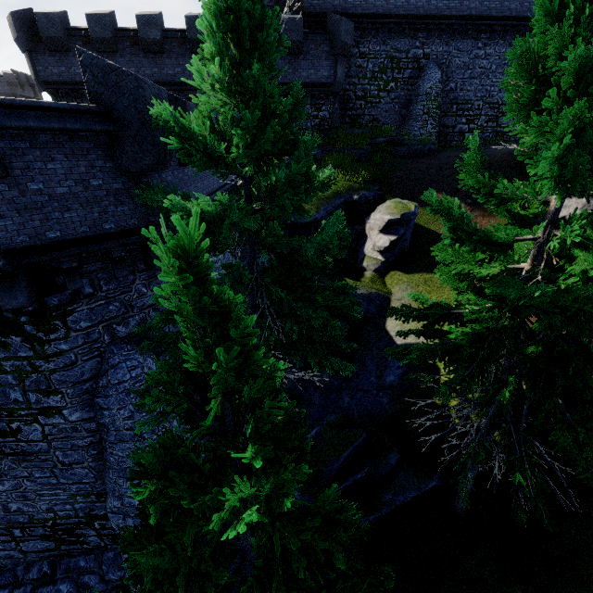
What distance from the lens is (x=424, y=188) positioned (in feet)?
57.4

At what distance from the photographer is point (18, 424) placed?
8.33m

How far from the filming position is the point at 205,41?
572 cm

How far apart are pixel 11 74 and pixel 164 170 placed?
72.9m

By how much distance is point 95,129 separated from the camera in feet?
20.2

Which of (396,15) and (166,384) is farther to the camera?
(396,15)

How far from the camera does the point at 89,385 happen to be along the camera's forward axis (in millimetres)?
8250

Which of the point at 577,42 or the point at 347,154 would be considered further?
the point at 347,154

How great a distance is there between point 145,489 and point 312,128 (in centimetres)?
2438

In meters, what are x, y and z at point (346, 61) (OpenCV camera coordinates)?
(3.89, -18.10, 22.84)

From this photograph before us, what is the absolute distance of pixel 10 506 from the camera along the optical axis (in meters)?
9.91

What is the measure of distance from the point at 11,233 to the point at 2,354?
3.46m

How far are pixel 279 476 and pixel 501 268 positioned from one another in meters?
6.06

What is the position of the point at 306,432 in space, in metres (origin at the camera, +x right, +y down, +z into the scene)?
(0.16, 2.29, 5.00)

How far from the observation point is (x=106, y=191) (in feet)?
22.2

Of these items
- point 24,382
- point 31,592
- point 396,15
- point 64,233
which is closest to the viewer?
point 64,233

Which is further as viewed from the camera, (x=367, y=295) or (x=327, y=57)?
(x=327, y=57)

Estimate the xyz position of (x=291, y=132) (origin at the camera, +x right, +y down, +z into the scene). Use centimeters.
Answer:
(-10, -310, 562)

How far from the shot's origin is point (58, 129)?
5.74 metres

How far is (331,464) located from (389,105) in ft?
87.4

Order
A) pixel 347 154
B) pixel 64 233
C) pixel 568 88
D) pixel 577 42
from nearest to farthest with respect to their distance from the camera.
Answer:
pixel 577 42 < pixel 568 88 < pixel 64 233 < pixel 347 154

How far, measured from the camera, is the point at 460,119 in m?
25.0

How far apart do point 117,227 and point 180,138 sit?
2979 mm
